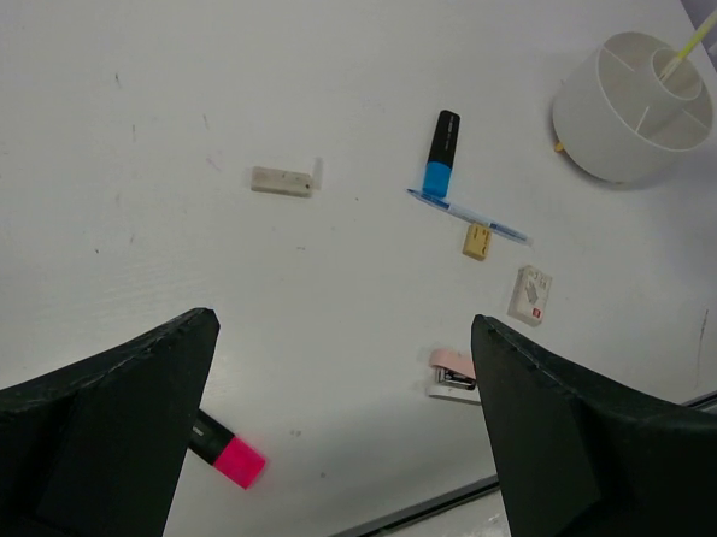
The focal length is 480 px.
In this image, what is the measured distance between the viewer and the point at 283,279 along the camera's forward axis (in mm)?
421

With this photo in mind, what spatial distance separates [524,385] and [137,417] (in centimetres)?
8.2

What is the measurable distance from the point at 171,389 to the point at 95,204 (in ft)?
1.115

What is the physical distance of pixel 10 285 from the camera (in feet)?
1.187

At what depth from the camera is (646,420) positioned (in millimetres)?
64

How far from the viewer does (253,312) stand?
0.406m

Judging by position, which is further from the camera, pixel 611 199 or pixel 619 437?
pixel 611 199

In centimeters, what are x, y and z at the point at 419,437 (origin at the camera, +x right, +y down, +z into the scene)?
(5.4, 14.8, 41.3)

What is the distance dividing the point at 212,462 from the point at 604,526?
336 millimetres

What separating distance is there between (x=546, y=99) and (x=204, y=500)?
56.0cm

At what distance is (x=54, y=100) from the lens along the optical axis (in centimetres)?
41.3

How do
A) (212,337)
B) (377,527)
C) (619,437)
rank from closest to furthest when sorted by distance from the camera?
1. (619,437)
2. (212,337)
3. (377,527)

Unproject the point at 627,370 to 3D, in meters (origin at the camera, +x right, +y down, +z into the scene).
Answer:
(0.282, 0.107, 0.491)

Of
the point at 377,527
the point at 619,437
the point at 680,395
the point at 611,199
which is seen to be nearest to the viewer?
the point at 619,437

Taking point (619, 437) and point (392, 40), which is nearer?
point (619, 437)

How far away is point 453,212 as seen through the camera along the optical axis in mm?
486

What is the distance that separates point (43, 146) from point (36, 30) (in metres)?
0.119

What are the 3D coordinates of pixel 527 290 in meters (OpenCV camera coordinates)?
(0.171, 0.023, 0.479)

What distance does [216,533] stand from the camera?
35.1 cm

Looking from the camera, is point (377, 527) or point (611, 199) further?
point (611, 199)

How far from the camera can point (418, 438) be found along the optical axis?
412 mm

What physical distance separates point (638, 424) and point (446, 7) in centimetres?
61.9

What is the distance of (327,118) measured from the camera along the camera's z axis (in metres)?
0.482
